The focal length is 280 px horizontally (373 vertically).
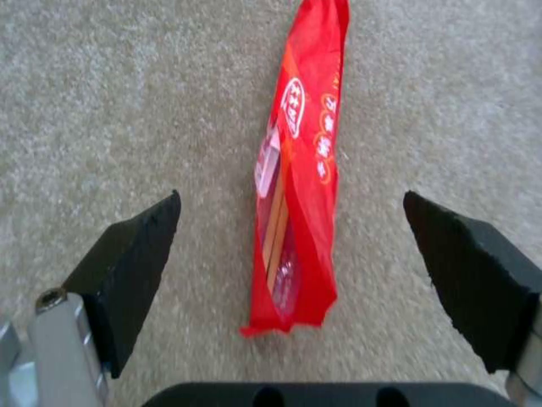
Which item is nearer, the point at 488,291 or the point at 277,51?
the point at 488,291

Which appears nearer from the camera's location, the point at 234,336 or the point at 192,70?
the point at 234,336

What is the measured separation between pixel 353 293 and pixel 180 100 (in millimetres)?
167

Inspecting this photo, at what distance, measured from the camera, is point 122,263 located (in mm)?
78

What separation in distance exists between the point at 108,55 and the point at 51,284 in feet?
0.431

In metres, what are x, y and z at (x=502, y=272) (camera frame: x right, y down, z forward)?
(0.063, 0.014, 0.074)

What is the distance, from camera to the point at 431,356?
0.190 m

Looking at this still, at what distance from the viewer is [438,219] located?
0.101 m

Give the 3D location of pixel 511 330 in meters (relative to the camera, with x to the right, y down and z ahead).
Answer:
(0.064, 0.025, 0.072)

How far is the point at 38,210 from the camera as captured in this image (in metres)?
0.172

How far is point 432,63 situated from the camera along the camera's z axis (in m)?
0.269

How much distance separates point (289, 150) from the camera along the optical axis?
0.560 ft

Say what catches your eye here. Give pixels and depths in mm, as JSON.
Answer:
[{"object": "red wrapper", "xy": [300, 187], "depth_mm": 163}]

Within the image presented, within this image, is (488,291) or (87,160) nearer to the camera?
(488,291)

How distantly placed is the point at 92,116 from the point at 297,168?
149 mm

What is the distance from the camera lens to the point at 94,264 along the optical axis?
0.252 feet

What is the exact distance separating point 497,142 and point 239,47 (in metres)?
0.248

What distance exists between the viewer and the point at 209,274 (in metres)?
0.179
